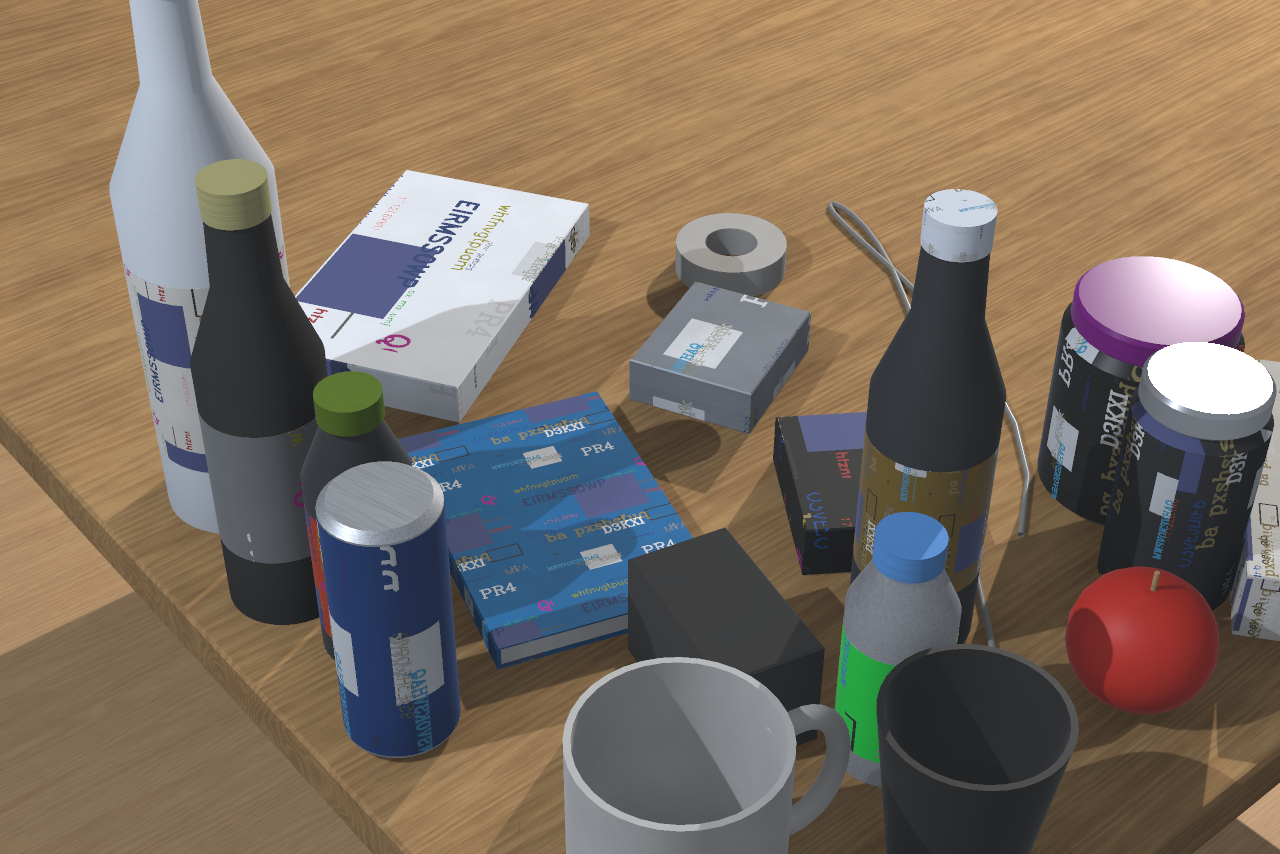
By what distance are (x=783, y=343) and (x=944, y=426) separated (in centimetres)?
25.1

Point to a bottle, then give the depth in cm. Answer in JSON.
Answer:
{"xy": [891, 624], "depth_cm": 77.6}

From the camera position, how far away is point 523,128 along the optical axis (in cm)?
129.9

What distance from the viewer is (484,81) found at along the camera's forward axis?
1.35 m

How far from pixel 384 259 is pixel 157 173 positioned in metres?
0.29

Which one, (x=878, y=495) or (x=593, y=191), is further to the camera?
(x=593, y=191)

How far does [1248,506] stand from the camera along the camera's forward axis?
87.9cm

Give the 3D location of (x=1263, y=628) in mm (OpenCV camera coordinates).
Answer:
(298, 96, 900)

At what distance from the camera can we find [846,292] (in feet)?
3.74

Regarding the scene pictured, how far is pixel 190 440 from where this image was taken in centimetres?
92.8

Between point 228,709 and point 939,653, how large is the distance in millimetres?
1168

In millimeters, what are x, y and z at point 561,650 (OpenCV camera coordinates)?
(-37, 106, 896)

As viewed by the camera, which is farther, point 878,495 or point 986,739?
point 878,495

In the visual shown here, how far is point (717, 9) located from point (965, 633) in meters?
0.70

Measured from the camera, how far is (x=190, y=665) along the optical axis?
1.85 metres

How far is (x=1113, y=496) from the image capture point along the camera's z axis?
35.63 inches

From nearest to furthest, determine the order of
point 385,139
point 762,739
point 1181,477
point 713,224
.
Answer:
point 762,739 < point 1181,477 < point 713,224 < point 385,139

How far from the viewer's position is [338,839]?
1.68 m
